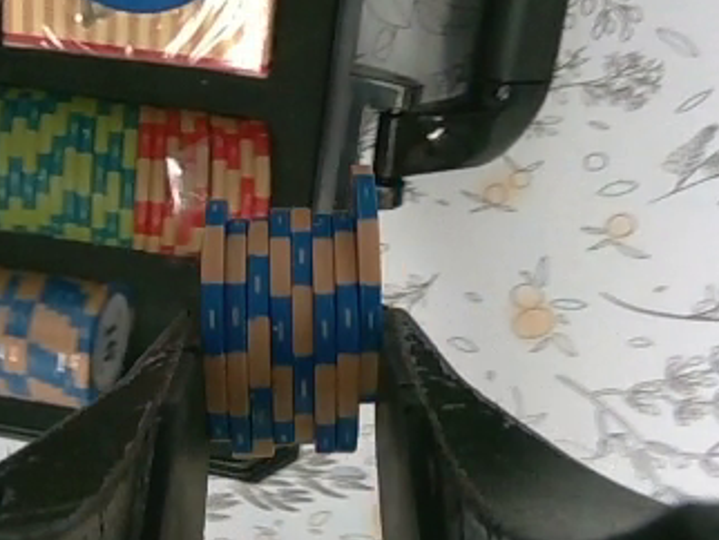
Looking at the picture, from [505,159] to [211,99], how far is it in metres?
0.100

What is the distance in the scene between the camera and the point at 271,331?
127 mm

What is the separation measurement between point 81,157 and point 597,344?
0.177m

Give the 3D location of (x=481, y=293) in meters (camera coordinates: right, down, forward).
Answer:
(0.039, 0.007, 0.291)

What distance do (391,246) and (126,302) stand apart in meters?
0.089

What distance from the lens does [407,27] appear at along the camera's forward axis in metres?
0.258

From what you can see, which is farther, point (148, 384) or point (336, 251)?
point (336, 251)

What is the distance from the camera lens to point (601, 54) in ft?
0.849

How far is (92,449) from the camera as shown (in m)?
0.086

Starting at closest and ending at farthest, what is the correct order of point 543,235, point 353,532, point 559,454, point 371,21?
point 559,454
point 371,21
point 543,235
point 353,532

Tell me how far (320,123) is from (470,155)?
0.162 feet

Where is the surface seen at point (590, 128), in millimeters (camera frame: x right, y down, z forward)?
(70, -43, 267)

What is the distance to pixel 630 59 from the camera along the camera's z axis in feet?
0.850

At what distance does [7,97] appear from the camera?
214 mm

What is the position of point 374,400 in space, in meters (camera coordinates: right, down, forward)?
(0.002, 0.017, 0.119)

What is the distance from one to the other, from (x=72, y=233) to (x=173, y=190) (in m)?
0.031

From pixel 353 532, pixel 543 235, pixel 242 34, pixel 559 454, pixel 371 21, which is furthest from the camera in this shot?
pixel 353 532

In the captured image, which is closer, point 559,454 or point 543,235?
point 559,454

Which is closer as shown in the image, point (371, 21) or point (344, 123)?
point (344, 123)

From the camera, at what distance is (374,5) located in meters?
0.256

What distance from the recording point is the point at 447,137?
0.236m

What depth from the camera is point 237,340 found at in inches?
5.00

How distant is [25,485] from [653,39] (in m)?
0.231
